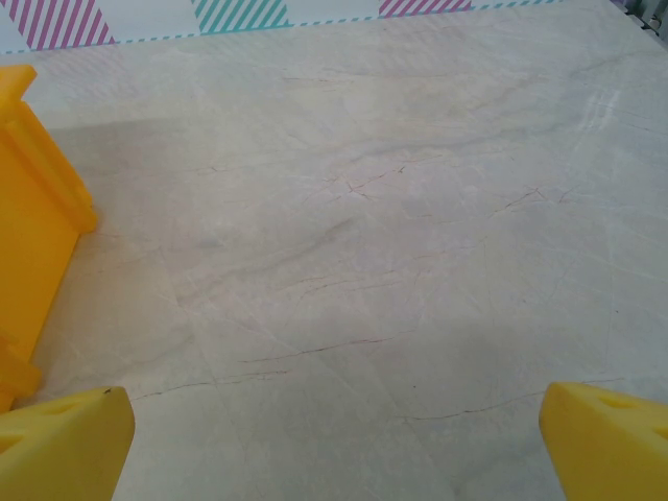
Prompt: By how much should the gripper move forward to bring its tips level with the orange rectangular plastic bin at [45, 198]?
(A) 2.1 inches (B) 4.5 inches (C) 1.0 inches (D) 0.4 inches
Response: B

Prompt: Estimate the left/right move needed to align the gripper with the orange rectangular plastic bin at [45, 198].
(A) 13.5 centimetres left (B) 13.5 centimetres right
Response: A

